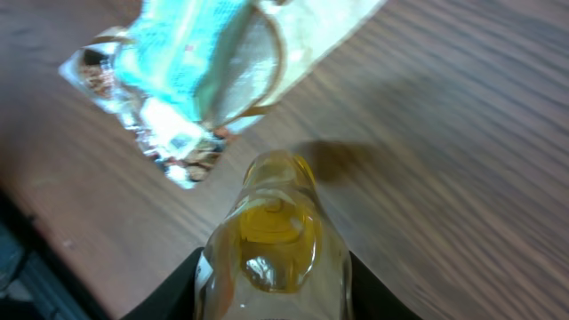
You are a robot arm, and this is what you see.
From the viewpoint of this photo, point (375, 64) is 202 millimetres away.
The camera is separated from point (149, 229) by 300 millimetres.
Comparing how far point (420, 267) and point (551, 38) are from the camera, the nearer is point (551, 38).
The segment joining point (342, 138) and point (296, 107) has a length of 43 millimetres.
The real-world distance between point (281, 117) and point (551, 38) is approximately 175 millimetres.
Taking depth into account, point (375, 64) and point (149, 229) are 266 millimetres apart.
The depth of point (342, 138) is 217 millimetres.
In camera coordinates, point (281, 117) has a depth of 232 millimetres.
